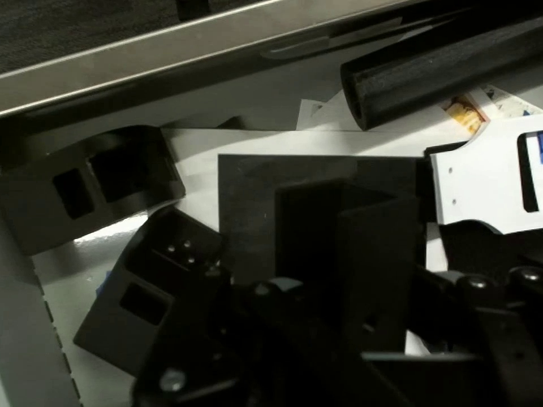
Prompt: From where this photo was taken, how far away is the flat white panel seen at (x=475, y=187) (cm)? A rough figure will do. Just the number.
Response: 24

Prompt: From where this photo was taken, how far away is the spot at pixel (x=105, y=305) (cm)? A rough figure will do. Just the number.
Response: 23

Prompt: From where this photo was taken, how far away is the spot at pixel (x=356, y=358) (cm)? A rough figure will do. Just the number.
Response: 9

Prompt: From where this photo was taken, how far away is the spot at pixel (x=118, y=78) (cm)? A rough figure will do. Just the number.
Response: 19

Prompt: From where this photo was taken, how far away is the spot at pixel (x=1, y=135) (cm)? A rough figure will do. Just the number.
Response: 26

